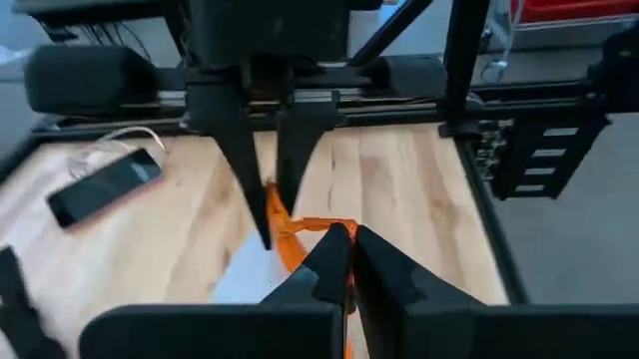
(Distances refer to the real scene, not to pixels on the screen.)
From the spot at pixel (582,114) to the spot at pixel (160,70) it is sixty-two centimetres.
From the spot at pixel (426,137) to the spot at pixel (7,163) it is seventy centimetres.
From the spot at pixel (489,166) to the spot at pixel (611,261) it is ninety-three centimetres.
Taking the spot at pixel (160,70) as the reference, the spot at pixel (7,163) is farther away by thirty-eight centimetres.
The distance between the lens and the spot at pixel (582,114) is fifty-two centimetres.
Of the spot at pixel (489,166) and the spot at pixel (414,78), the one nearer the lens is the spot at pixel (414,78).
The spot at pixel (426,137) has a depth from the camera of fifty-one centimetres.
